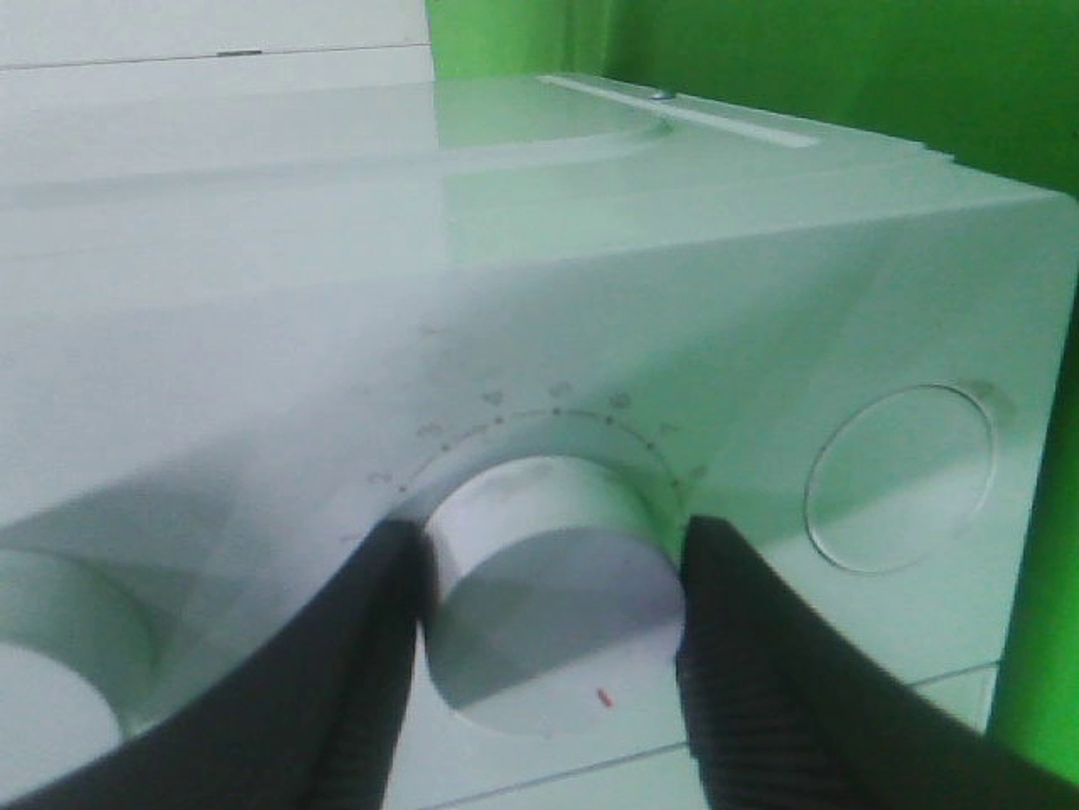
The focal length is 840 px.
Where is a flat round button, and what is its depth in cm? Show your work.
Position in the image: (902, 481)
Edge pixels: (824, 559), (972, 399)
Size in pixels = sqrt((972 - 824)^2 + (559 - 399)^2) = 218 px
True size ≈ 3.3 cm
Distance = focal length * true size / size in pixels = 840 * 3.3 / 218 = 12.7 cm
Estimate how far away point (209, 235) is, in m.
0.12
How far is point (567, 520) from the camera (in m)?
0.11
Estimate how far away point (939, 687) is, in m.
0.15
